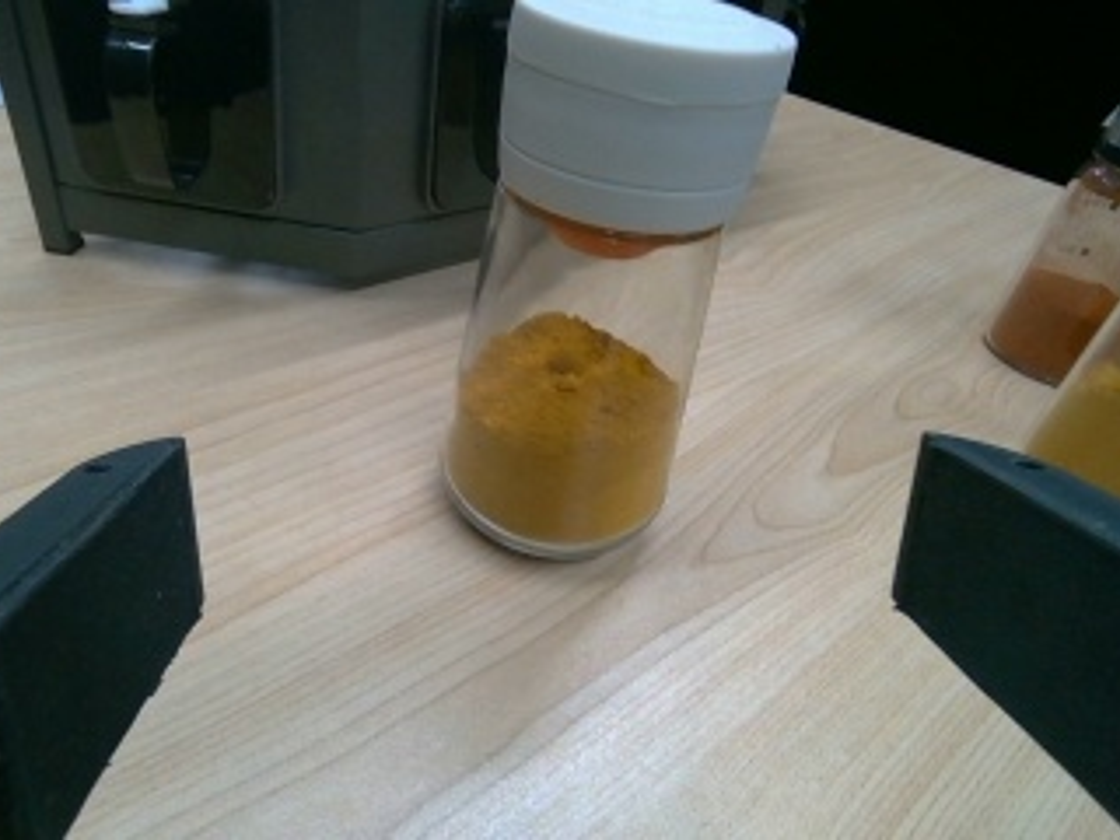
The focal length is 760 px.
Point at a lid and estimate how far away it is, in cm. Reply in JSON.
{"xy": [642, 85], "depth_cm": 13.6}
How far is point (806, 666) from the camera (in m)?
0.194
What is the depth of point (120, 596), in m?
0.075
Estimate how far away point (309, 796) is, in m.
0.156
